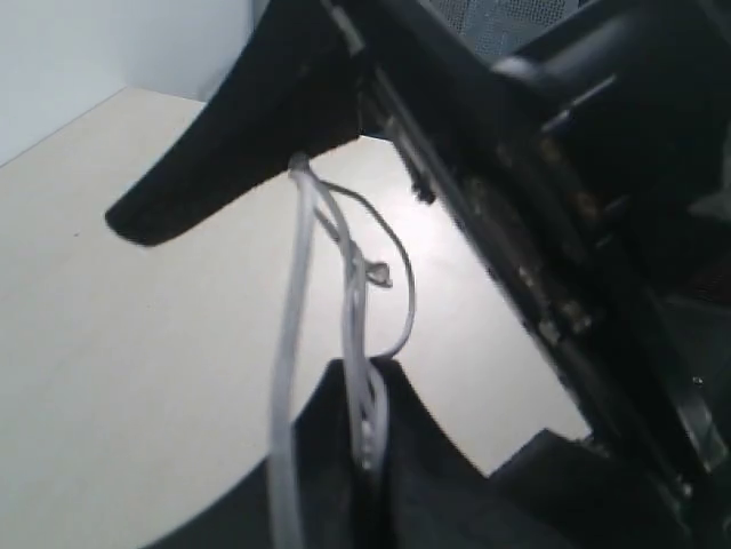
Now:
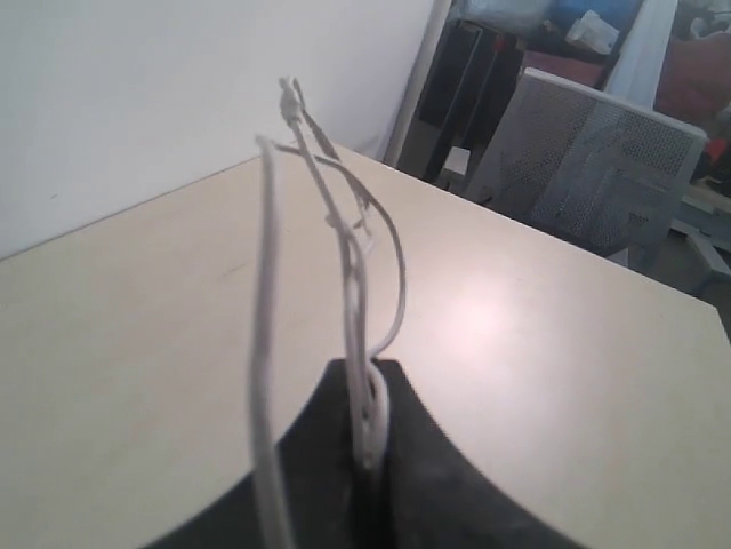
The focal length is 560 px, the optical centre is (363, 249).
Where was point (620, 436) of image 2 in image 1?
[462, 385]
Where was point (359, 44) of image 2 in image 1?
out of view
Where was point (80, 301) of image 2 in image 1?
out of view
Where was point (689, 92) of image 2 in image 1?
out of view
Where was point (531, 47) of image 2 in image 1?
out of view
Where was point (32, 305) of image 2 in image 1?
out of view
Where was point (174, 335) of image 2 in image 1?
out of view
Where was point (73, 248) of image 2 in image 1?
out of view
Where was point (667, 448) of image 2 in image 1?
[514, 383]
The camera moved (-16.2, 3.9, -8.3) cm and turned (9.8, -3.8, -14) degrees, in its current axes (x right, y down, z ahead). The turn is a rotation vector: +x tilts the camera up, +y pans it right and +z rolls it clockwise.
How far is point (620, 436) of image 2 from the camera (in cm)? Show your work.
In image 1: (462, 385)
Lens distortion: small
Without the rotation = (462, 385) rotated by (-9.8, 3.8, 14) degrees = (457, 520)
Disparity in x = 457 - 620 = -163 px
Pixels from centre = 457 - 363 = 94 px
Depth = (focal length * move right - pixels from centre * move ahead) / disparity = (560 * (-16.2) - 94 * (-8.3)) / (-163) = (-9072 - (-780.2)) / (-163) = -8291.8 / (-163) = 50.9 cm
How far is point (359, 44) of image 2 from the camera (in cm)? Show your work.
In image 1: out of view, so can't triangulate
Depth ~ 99.6 cm
